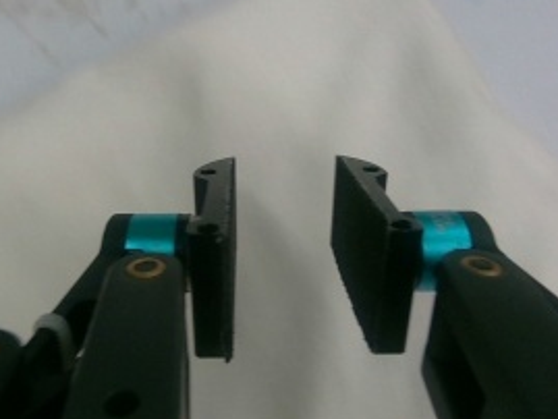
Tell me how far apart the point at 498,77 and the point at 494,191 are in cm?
5.5

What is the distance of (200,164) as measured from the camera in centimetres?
16.7

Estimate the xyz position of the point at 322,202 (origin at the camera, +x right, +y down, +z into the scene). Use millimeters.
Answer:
(16, -3, 172)

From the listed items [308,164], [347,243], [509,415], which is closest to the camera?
[509,415]

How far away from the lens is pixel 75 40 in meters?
0.175

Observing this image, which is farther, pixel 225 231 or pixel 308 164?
pixel 308 164

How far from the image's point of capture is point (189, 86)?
0.176m

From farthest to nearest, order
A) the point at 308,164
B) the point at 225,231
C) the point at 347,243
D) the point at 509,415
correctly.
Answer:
1. the point at 308,164
2. the point at 347,243
3. the point at 225,231
4. the point at 509,415

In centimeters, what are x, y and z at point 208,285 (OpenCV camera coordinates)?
(-1.3, 1.3, 8.0)

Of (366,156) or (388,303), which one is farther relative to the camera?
(366,156)

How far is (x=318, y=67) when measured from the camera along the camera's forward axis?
0.189 meters

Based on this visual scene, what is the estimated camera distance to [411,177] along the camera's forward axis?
0.599 feet

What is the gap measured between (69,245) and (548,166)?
191mm

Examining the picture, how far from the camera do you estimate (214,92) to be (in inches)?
6.94

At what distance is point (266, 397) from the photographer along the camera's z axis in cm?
15.0

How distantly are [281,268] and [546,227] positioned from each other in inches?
4.23

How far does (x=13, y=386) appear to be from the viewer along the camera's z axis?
2.04 inches

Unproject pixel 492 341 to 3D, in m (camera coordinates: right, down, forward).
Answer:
(0.027, 0.017, 0.059)

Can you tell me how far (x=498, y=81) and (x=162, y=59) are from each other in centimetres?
14.5

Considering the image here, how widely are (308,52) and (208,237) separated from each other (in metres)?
0.136

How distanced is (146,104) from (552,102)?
0.174 m

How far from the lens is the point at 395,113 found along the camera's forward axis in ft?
0.624

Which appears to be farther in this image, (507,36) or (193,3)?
(507,36)
